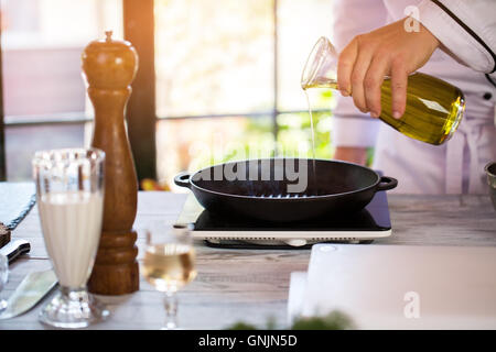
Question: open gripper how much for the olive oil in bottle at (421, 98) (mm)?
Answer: 81 millimeters

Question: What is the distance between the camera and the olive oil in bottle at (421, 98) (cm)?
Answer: 161.5 centimeters

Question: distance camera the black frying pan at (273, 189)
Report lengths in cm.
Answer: 170.5 centimeters

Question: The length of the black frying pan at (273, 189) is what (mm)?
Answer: 327 millimeters

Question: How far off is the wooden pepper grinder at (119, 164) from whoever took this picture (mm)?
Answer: 1357 millimeters

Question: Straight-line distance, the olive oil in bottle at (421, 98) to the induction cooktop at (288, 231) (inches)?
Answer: 11.3 inches

